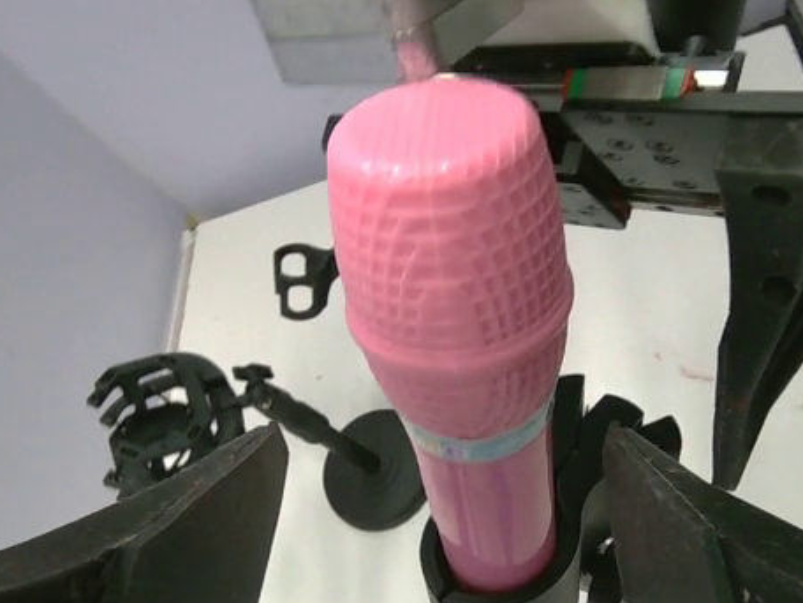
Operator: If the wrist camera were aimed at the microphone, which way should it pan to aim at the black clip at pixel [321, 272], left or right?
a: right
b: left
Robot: b: left
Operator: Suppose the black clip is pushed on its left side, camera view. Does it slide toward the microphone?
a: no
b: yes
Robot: b: yes
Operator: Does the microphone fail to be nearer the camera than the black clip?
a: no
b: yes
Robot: a: no
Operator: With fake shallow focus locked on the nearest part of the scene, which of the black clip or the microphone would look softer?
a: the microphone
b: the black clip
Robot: b: the black clip
